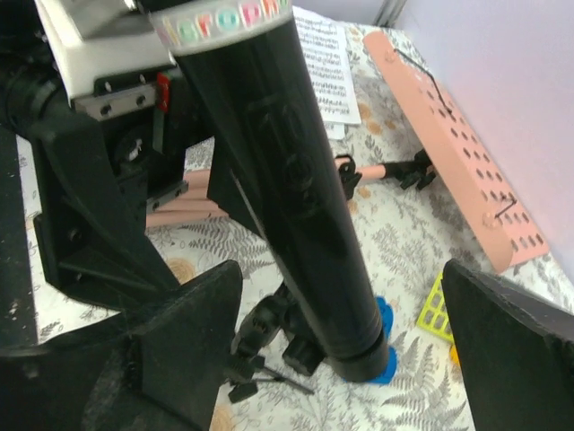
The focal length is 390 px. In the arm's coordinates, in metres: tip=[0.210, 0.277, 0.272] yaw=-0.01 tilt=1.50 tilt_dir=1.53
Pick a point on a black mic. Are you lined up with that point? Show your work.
Black mic: at (230, 38)
Spot straight below the gripper: (341, 267)
Gap right in the image ~ -0.055 m
Gap up in the image ~ 0.016 m
Image right, in the arm's axes = (cos(yaw), sin(yaw)) = (cos(-0.01), sin(-0.01)) = (1.000, -0.010)
Image up, in the arm's axes = (-sin(yaw), cos(yaw)) = (0.010, 1.000)
Move = gap right * image right + gap up * image up = -0.055 * (1.000, -0.010) + 0.016 * (0.010, 1.000) = (-0.055, 0.017) m
Goal = tip + move = (0.210, 0.277) + (-0.055, 0.017) = (0.155, 0.294) m
Distance to move = sqrt((-0.055)**2 + 0.017**2) = 0.058 m
Lined up (within 0.02 m)? 0.058 >= 0.02, so no
